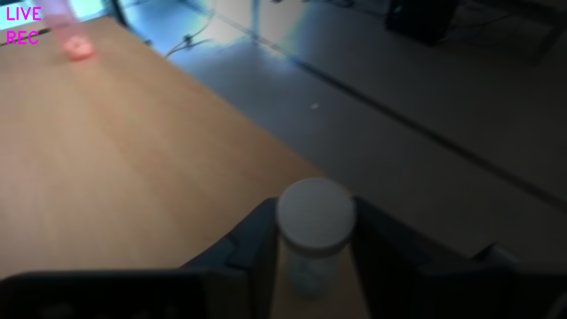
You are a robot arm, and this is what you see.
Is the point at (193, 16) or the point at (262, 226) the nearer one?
point at (262, 226)
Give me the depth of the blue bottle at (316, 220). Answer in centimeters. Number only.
9
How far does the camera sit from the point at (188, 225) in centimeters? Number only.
16
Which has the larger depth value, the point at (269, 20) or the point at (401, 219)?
point at (269, 20)
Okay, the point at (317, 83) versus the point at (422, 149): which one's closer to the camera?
point at (422, 149)
